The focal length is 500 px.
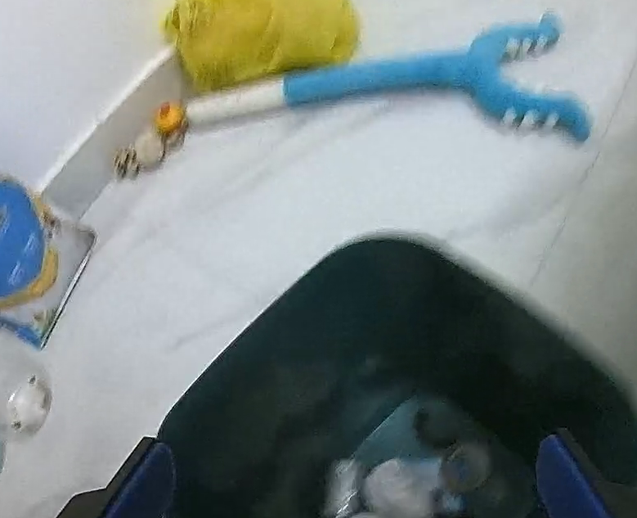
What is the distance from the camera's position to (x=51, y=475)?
23.48 inches

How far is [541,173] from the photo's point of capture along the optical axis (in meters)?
0.61

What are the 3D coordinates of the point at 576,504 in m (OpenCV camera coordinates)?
(0.051, 0.048, 0.081)

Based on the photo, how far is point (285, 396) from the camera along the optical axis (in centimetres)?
34.7

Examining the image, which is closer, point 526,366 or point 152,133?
point 526,366

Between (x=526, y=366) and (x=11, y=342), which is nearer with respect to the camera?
(x=526, y=366)

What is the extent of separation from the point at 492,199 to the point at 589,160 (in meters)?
0.15

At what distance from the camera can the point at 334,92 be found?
2.486 feet

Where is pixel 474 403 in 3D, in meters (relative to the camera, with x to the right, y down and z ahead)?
(0.150, 0.138, 0.456)

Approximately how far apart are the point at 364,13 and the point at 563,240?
23.90 inches

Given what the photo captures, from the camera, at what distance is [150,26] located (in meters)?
0.79

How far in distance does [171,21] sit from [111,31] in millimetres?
103

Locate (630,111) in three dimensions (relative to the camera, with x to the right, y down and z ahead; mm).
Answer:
(456, -229, 620)

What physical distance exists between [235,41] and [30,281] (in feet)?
1.59

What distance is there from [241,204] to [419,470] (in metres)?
0.45

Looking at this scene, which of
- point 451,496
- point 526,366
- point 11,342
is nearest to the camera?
point 526,366

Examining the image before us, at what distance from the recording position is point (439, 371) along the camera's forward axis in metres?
0.45

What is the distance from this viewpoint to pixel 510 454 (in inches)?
17.63

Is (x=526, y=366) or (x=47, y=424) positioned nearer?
(x=526, y=366)

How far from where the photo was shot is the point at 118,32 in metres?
0.74

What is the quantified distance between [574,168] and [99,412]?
72.0 cm

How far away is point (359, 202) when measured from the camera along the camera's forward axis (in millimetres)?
666

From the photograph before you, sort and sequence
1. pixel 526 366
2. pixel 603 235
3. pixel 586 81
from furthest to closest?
1. pixel 586 81
2. pixel 603 235
3. pixel 526 366
